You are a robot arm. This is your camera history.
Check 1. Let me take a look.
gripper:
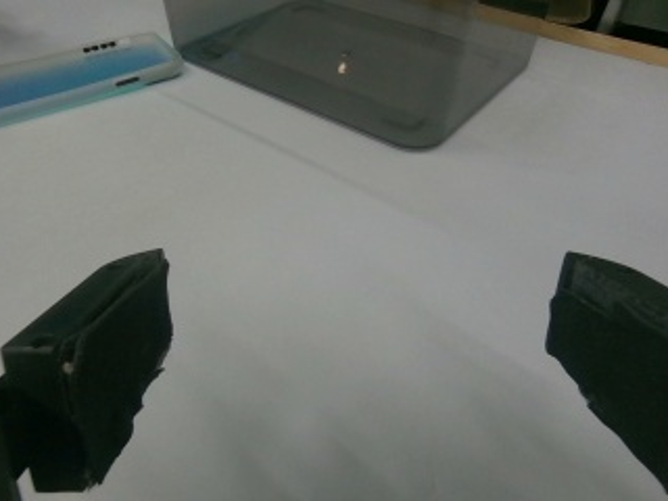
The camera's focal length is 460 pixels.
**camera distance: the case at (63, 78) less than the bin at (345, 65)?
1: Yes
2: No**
2: No

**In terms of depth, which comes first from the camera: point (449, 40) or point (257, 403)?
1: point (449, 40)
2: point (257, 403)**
2: point (257, 403)

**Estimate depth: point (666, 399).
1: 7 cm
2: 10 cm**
1: 7 cm

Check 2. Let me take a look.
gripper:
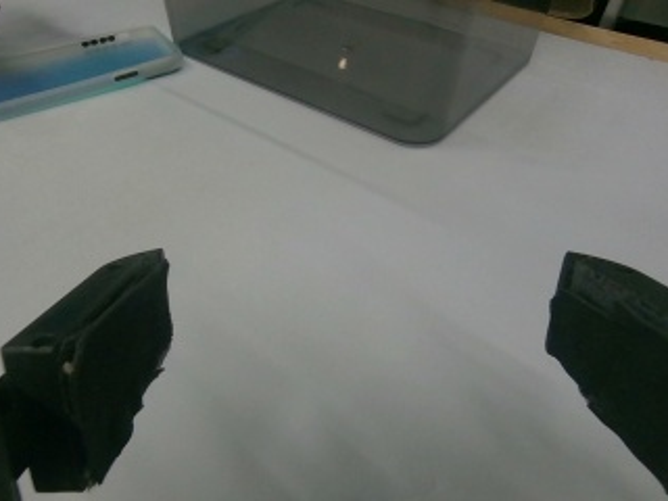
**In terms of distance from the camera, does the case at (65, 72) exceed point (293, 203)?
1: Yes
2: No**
1: Yes

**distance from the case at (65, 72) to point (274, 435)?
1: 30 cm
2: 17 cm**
1: 30 cm

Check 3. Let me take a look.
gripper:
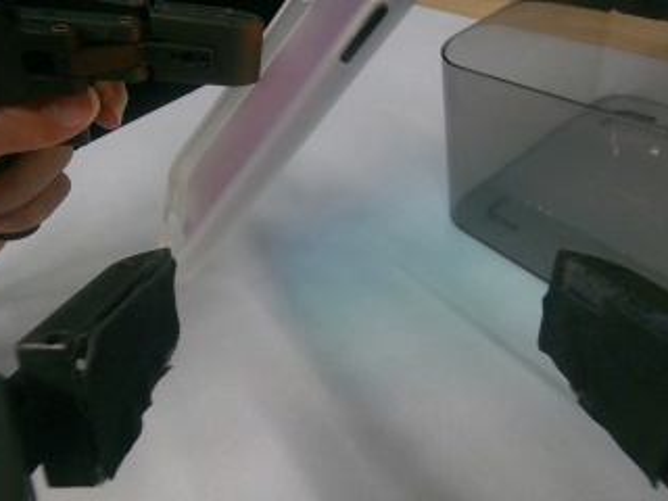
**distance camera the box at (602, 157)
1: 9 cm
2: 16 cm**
2: 16 cm

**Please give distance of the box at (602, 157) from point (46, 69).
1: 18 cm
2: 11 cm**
1: 18 cm

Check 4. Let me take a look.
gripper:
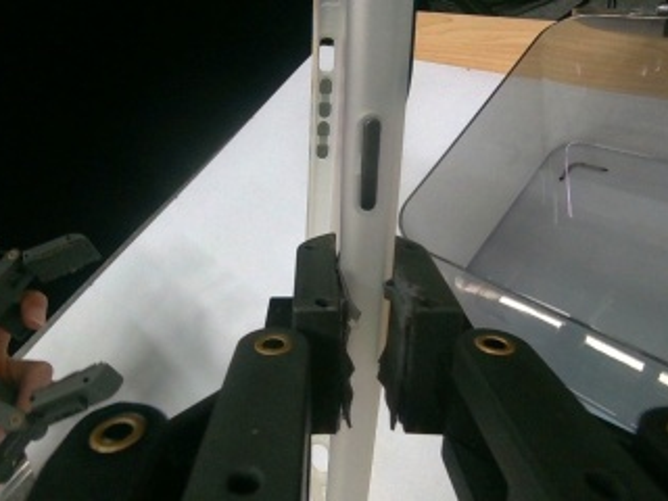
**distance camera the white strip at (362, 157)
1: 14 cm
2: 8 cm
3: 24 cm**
2: 8 cm

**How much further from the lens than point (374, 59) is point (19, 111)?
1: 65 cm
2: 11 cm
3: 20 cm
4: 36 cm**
4: 36 cm

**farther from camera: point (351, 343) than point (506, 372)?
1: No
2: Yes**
2: Yes

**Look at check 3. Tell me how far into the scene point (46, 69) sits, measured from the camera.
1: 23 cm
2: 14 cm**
2: 14 cm

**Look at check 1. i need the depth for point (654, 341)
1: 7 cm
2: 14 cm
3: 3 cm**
1: 7 cm

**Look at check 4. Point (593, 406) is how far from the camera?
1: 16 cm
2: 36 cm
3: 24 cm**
3: 24 cm

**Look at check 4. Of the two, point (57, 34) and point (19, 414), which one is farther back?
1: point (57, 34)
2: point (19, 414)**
1: point (57, 34)

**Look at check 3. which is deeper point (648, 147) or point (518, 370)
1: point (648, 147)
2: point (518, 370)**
2: point (518, 370)

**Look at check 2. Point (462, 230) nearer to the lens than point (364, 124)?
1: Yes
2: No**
1: Yes

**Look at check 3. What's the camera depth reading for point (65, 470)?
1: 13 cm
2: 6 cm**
2: 6 cm

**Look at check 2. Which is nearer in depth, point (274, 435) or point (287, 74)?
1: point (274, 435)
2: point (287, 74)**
1: point (274, 435)

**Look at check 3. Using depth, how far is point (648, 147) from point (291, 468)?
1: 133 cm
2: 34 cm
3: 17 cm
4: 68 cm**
3: 17 cm

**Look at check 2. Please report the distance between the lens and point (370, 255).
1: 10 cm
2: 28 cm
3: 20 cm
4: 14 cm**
3: 20 cm

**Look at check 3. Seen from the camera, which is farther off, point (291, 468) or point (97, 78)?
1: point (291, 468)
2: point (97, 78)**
1: point (291, 468)

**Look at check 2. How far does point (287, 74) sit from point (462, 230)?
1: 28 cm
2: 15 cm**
2: 15 cm

